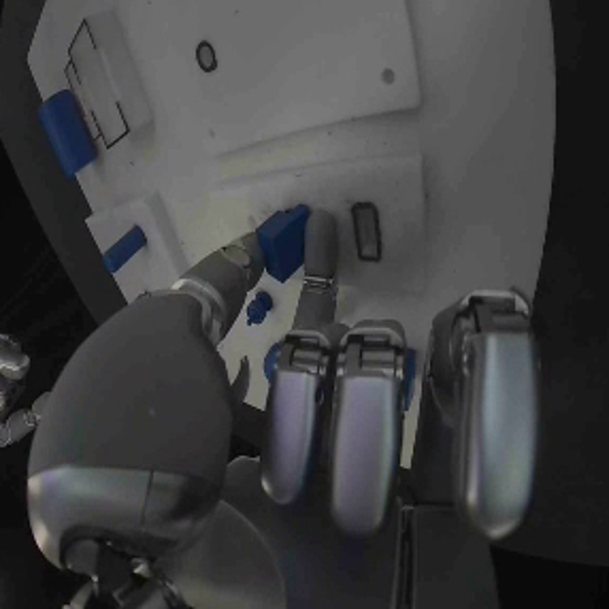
How distant is point <418, 120> from point <360, 143> in centimeters? Digits only.
2.6
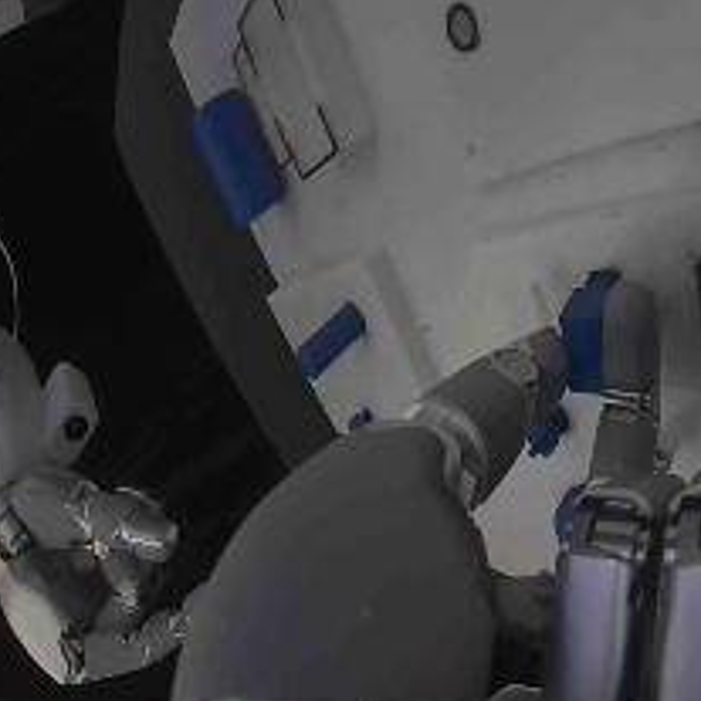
How distant is point <367, 120> from point <462, 245> in centimeters? Digits only.
5.8
